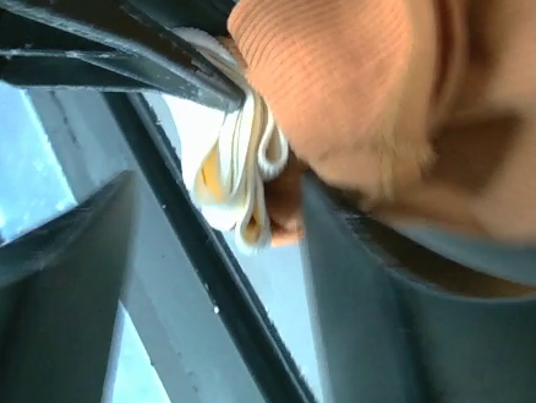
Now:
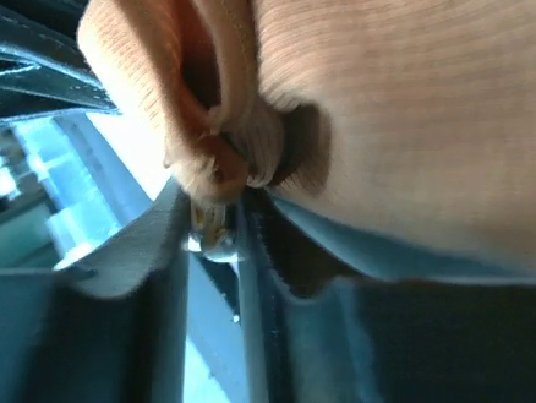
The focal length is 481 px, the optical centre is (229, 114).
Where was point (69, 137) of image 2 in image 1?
[36, 101]
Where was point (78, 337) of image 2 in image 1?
on the gripper
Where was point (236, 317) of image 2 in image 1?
[215, 309]
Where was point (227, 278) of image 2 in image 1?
[212, 269]
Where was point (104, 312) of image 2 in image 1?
on the gripper
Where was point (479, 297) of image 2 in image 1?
on the gripper
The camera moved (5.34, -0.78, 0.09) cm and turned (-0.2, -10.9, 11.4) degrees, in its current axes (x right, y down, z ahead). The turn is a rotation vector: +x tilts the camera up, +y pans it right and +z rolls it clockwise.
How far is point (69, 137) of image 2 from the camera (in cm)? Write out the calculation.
Match in image 1: (36, 101)
Lens distortion: small
Without the rotation = (36, 101) rotated by (0.2, 10.9, -11.4) degrees = (136, 128)
Shift in x = 136 − 69 = 67 px
Pixels from centre = 136 − 229 = -93 px
Depth = (focal length × move right − pixels from centre × move ahead) ÷ shift = (481 × 5.34 − (-93) × 0.09) ÷ 67 = (2568.54 − (-8.37)) ÷ 67 = 2576.91 ÷ 67 = 38.5 cm
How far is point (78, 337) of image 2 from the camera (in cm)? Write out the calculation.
Match in image 1: it moves with the camera, so can't triangulate
Estimated depth ≈ 4.2 cm
